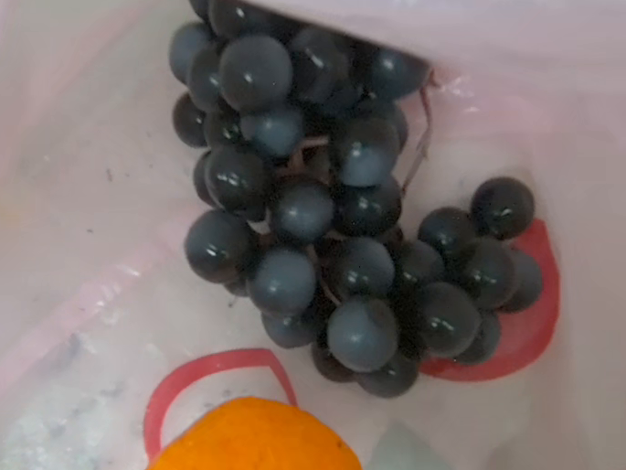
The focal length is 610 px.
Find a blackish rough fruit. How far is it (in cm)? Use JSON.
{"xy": [221, 240], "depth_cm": 15.3}
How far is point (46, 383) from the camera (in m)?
0.200
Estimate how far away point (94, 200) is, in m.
0.209
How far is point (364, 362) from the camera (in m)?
0.148
